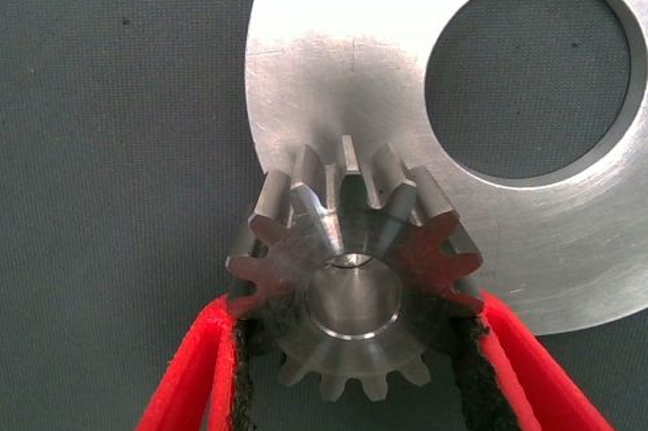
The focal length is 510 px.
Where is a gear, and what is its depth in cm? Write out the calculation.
Position in the image: (348, 304)
Edges: (278, 170), (429, 378)
Size in the image = √((429 - 278)² + (378 - 170)²) = 257 px
True size ≈ 4.6 cm
Depth = focal length × true size / size in the image = 510 × 4.6 / 257 = 9.1 cm
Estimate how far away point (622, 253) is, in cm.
12.7
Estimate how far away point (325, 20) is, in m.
0.11
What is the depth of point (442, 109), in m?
0.12
